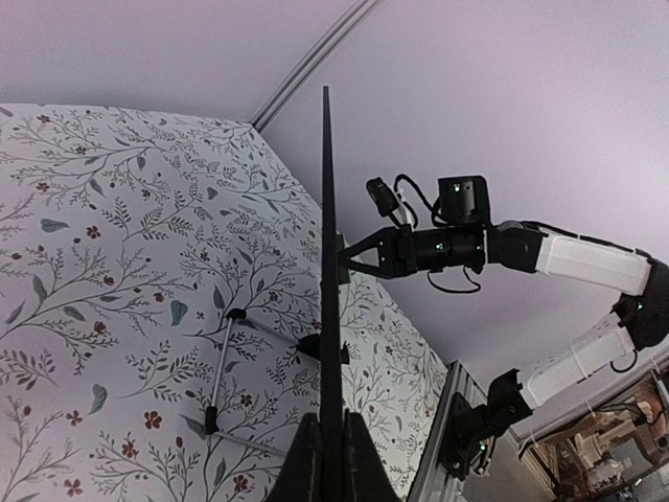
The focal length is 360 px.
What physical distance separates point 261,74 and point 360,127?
241 mm

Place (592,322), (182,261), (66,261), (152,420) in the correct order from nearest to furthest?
(152,420) → (66,261) → (182,261) → (592,322)

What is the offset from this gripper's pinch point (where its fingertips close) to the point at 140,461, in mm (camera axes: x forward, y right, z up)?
(123, -150, -117)

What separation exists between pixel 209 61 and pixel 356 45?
1.097ft

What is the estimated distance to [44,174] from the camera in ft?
0.990

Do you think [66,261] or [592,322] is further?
[592,322]

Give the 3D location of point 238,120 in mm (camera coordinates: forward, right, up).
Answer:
(778, -216, 292)

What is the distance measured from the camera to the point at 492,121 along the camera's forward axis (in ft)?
2.041

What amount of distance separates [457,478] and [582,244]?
0.403 m

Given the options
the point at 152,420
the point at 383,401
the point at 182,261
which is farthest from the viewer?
the point at 383,401

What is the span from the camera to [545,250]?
41.5 cm

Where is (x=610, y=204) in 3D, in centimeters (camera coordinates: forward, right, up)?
(54.6, 54.6, 8.1)

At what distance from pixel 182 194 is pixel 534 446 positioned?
0.940 m

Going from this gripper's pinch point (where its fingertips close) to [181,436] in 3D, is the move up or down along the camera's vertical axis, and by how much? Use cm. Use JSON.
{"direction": "down", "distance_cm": 11.1}

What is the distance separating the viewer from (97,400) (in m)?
0.224

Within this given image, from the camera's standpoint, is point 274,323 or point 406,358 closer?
point 274,323

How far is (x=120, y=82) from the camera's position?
45.0cm

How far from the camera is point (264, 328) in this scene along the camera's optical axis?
416 millimetres

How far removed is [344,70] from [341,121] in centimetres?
11.9

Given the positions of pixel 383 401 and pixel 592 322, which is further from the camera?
pixel 592 322

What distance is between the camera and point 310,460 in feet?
0.222

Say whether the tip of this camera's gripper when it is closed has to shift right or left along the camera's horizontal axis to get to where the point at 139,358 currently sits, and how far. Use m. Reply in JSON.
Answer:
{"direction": "left", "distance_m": 0.173}

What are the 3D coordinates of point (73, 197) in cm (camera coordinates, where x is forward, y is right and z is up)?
(32.0, -28.3, 5.4)

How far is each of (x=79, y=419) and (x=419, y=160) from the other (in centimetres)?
69.2

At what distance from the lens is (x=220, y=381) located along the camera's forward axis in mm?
326

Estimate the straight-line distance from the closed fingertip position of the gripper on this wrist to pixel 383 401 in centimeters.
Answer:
43.1

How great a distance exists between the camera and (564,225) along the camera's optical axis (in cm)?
59.6
